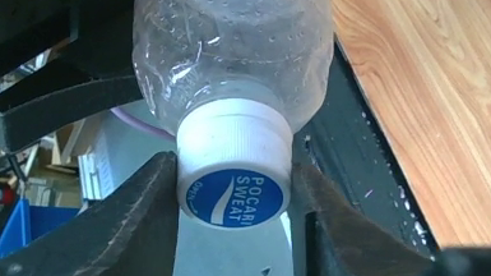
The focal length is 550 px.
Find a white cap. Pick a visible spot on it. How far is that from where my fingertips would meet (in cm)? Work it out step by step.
Where the fingertips would meet: pixel (235, 167), depth ~ 14.9 cm
White cap: pixel (234, 134), depth ~ 13.2 cm
Forward = object depth - fingertip depth = 13.2 - 14.9 = -1.7 cm
Right of the fingertips ~ 0.0 cm
Down from the fingertips ~ -1.0 cm
Straight-line distance = sqrt(forward**2 + right**2 + down**2) = sqrt((-1.7)**2 + 0.0**2 + (-1.0)**2) = 2.0 cm
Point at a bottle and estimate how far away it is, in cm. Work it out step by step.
Position in the image: (234, 19)
Opposite edges: (141, 86), (324, 92)
Span in the image = sqrt((324 - 141)**2 + (92 - 86)**2) = 183 px
Actual span ~ 5.6 cm
Depth = focal length * actual span / span in the image = 550 * 5.6 / 183 = 16.8 cm
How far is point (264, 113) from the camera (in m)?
0.140
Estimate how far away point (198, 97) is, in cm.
14.9
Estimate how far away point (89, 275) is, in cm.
7.2
